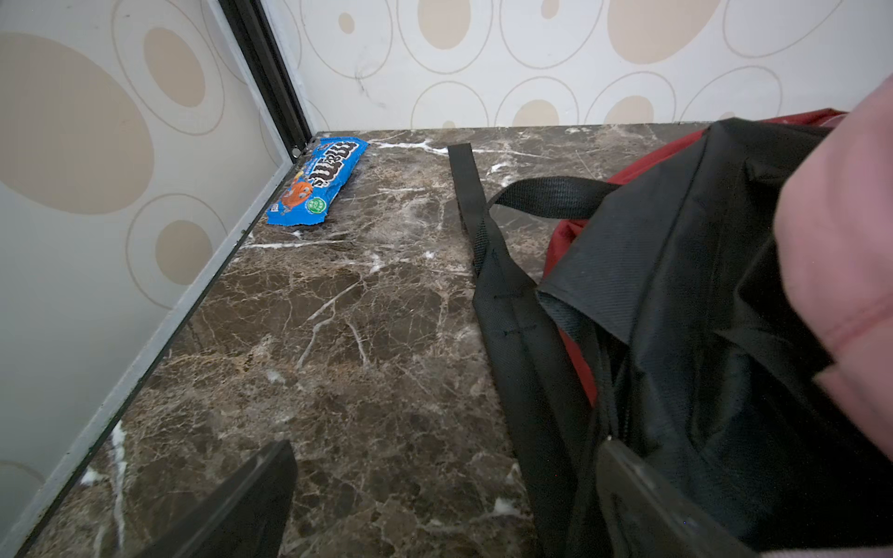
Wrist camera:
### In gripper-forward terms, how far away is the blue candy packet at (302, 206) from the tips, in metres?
About 0.216 m along the axis.

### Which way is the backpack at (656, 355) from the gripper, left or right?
Right.

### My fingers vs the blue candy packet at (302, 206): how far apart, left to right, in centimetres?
My estimate is 12.7 cm to the left.

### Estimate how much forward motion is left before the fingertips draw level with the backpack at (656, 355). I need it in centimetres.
Something like 3.7 cm.

